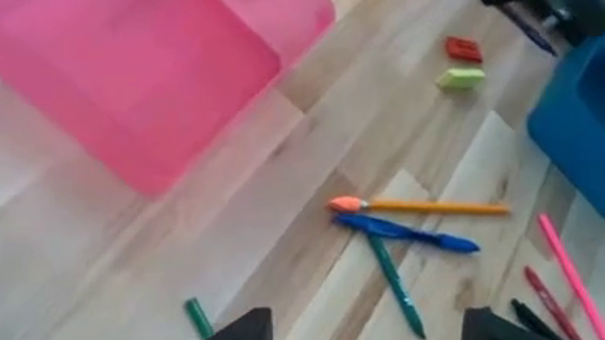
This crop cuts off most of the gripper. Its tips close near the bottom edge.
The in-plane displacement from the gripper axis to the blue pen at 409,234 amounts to 5.2 centimeters to the right and 7.5 centimeters down.
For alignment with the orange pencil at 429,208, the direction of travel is right.
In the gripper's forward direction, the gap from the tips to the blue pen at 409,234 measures 29.1 centimeters.
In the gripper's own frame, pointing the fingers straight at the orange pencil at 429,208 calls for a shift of 7.2 centimeters to the right and 6.0 centimeters down.
